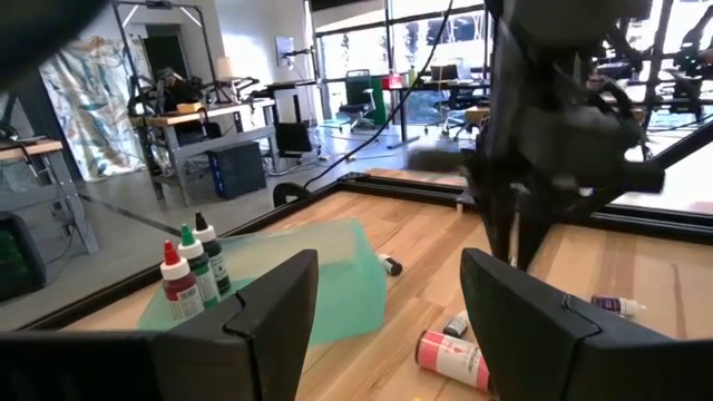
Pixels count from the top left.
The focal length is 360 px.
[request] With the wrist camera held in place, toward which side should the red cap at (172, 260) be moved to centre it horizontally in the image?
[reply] right
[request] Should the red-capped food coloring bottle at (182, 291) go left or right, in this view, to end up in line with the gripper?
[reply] right
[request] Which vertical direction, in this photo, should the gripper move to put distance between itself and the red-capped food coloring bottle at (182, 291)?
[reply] up
